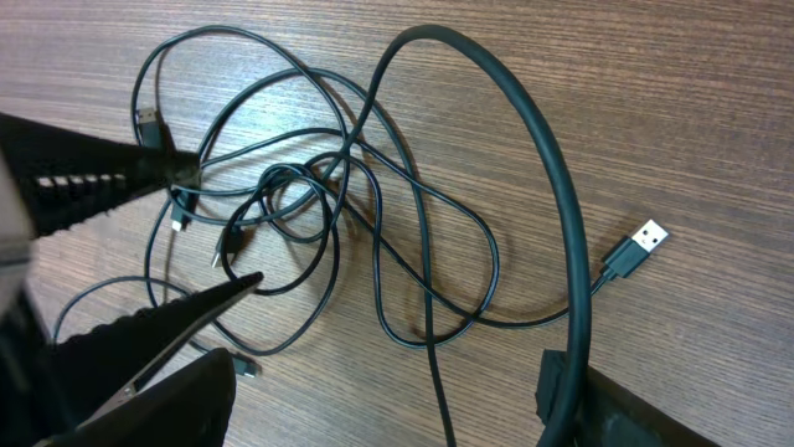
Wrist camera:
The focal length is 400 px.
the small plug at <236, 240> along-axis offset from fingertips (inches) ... 6.7
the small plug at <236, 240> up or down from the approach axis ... down
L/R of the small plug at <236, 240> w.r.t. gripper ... left
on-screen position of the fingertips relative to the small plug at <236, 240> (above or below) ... below
